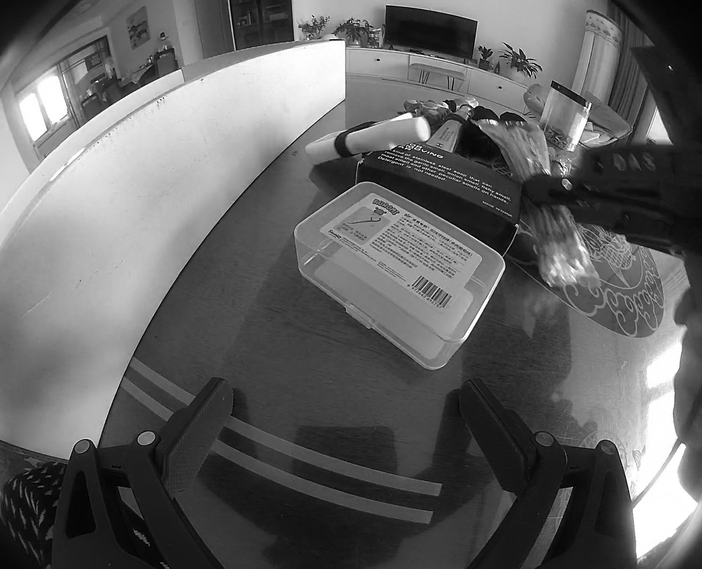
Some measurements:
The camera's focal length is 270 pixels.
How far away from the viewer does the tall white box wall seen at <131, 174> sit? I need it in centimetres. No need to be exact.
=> Roughly 9 centimetres.
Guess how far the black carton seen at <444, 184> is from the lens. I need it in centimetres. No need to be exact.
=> 14 centimetres, roughly.
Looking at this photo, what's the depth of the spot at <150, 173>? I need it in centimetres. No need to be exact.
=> Approximately 10 centimetres.
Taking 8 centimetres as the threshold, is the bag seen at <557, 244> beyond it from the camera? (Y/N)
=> Y
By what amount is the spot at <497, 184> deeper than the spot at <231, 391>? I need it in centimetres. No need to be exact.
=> 3 centimetres more distance.
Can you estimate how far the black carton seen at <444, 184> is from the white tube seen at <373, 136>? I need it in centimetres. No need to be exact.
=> About 6 centimetres, straight-line.
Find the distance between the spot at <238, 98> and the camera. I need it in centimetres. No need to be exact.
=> 14 centimetres.
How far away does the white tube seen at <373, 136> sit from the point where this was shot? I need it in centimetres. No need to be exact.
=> That's 15 centimetres.
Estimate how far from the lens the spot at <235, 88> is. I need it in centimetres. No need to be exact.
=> Looks like 13 centimetres.
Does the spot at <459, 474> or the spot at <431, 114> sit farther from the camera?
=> Looks like the spot at <431, 114>.
